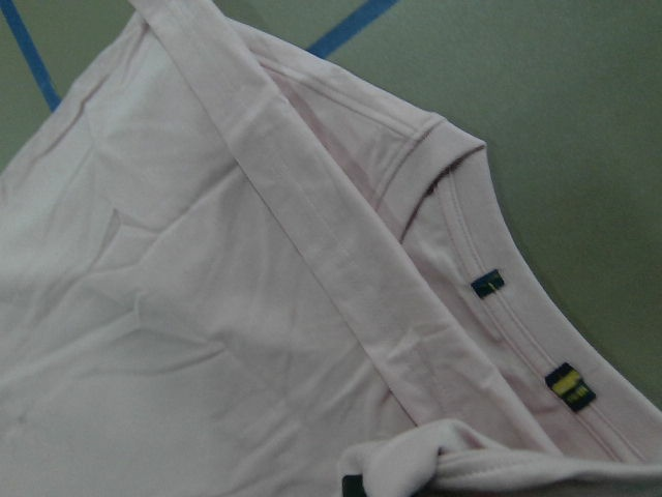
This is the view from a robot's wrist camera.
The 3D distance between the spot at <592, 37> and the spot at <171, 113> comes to 8 inches.
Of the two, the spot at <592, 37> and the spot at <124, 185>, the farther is the spot at <124, 185>.
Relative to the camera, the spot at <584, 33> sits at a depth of 8 inches.
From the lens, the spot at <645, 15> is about 8 inches away.
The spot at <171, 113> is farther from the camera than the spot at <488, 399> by 3 inches.
